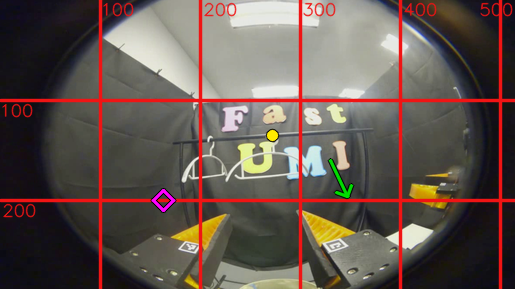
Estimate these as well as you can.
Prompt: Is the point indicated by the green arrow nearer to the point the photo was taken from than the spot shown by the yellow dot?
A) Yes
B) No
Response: B)

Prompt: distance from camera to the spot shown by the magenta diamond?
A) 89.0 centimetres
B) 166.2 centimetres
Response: A)

